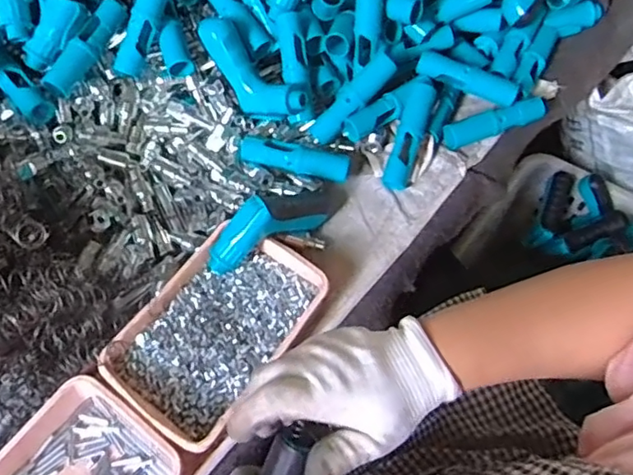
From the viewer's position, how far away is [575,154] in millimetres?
1026

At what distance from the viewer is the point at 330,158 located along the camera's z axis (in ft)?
2.059

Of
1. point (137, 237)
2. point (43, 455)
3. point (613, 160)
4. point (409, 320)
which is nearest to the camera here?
point (409, 320)

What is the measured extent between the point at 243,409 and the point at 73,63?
440mm

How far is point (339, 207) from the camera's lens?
64.5cm

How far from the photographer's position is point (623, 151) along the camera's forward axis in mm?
936

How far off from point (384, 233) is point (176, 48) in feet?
1.006

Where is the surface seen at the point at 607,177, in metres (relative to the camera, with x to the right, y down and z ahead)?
(0.506, -0.105, 0.990)

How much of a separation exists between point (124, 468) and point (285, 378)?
231mm

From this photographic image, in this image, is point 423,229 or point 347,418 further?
point 423,229

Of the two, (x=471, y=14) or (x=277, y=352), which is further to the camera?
(x=471, y=14)

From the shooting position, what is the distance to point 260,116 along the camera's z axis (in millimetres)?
651

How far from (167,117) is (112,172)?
0.088 meters

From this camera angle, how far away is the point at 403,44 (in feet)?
2.274

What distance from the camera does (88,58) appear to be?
0.611 metres

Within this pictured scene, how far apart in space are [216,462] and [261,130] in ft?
1.179

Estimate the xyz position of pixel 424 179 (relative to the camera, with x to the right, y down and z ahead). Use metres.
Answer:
(0.125, -0.067, 0.659)

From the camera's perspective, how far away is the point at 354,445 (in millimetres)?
371

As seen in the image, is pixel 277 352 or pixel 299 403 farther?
pixel 277 352

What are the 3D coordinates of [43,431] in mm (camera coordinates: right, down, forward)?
(-252, 179, 523)

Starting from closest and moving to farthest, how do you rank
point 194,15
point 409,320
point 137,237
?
point 409,320
point 137,237
point 194,15

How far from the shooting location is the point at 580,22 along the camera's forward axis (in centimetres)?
75.7

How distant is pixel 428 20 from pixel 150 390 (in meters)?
0.515
